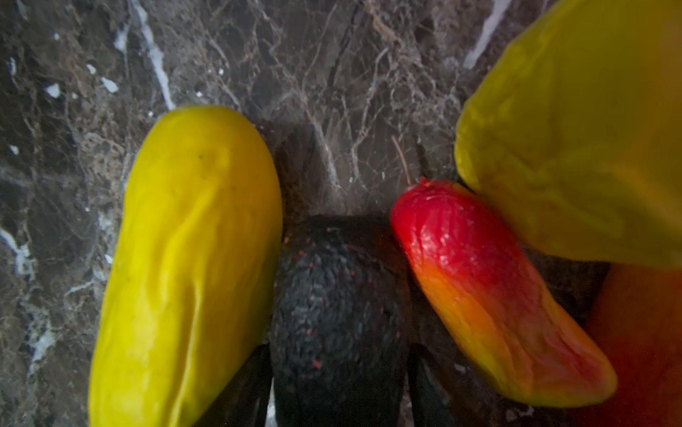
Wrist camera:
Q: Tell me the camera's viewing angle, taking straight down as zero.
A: approx. 6°
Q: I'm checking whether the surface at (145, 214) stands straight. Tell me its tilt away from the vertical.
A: approx. 72°
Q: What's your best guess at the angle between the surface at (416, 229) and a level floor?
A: approx. 38°
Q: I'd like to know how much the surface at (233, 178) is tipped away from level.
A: approx. 45°
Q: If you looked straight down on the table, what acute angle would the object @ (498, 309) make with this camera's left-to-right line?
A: approx. 53°
